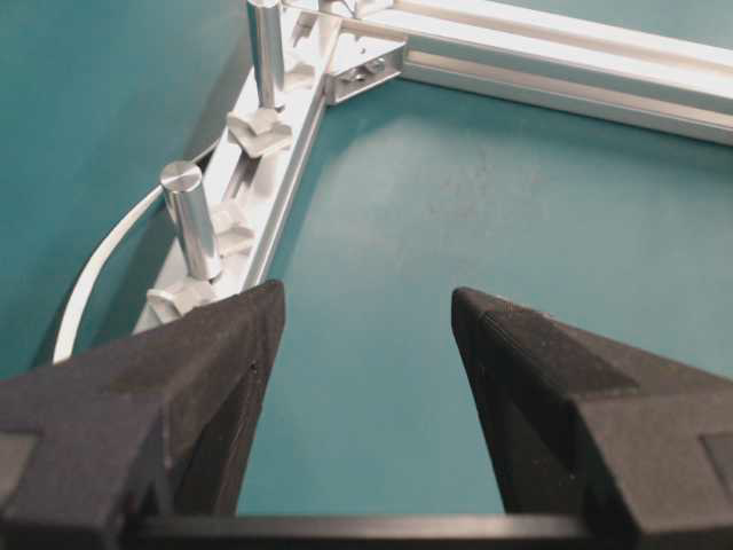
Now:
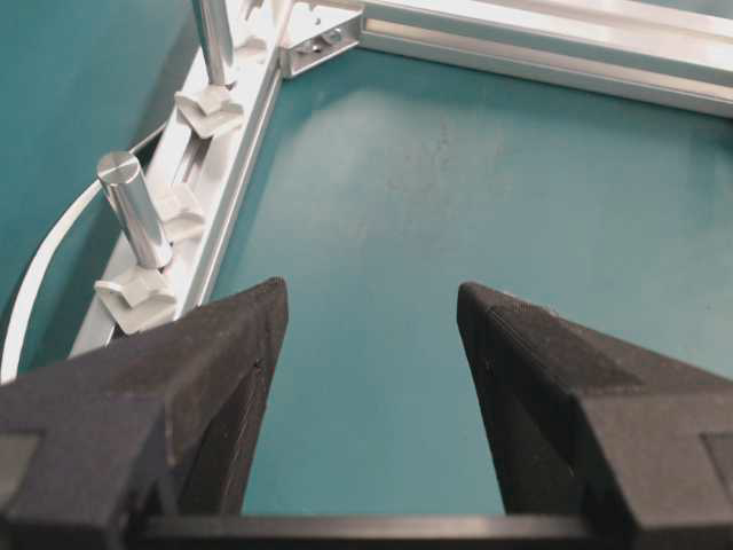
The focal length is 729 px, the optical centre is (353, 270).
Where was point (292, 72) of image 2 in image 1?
[336, 100]
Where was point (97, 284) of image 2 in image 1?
[150, 293]
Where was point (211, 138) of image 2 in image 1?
[260, 157]
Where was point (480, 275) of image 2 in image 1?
[517, 297]
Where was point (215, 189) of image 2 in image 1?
[264, 206]
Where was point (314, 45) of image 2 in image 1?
[358, 74]
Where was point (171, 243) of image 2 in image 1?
[221, 256]
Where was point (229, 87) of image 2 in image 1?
[278, 110]
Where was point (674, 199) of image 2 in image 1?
[708, 229]
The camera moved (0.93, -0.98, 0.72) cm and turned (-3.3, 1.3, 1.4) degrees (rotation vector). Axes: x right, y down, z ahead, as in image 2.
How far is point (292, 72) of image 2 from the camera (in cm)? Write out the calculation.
Match in image 1: (336, 100)
Lens distortion: small
Without the rotation = (336, 100) rotated by (3.3, -1.3, -1.4) degrees = (314, 56)
Shift in x = 314 - 292 = 22 px
Pixels from centre = 314 - 353 = -39 px
Depth = (focal length * move right - pixels from centre * move ahead) / shift = (729 * 0.93 - (-39) * 0.72) / 22 = (677.97 - (-28.08)) / 22 = 706.05 / 22 = 32.1 cm
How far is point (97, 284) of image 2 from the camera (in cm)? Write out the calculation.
Match in image 1: (150, 293)
Lens distortion: small
Without the rotation = (150, 293) rotated by (3.3, -1.3, -1.4) degrees = (132, 256)
Shift in x = 132 - 97 = 35 px
Pixels from centre = 132 - 353 = -221 px
Depth = (focal length * move right - pixels from centre * move ahead) / shift = (729 * 0.93 - (-221) * 0.72) / 35 = (677.97 - (-159.12)) / 35 = 837.09 / 35 = 23.9 cm
